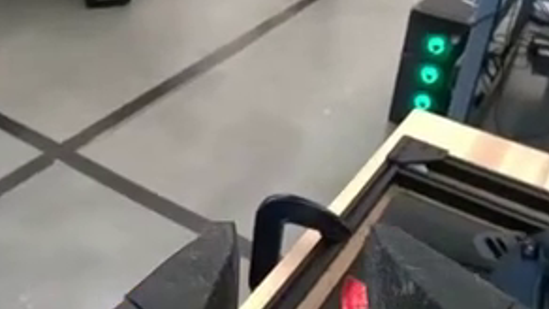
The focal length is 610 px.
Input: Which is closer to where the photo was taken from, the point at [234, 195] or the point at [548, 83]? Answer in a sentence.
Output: Out of the point at [234, 195] and the point at [548, 83], closest to the camera is the point at [234, 195].
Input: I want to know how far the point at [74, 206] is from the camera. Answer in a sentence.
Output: From the lens, the point at [74, 206] is about 1.97 m away.
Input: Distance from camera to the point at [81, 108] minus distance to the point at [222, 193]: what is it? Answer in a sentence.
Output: The difference in camera distance, the point at [81, 108] minus the point at [222, 193], is 0.38 m.
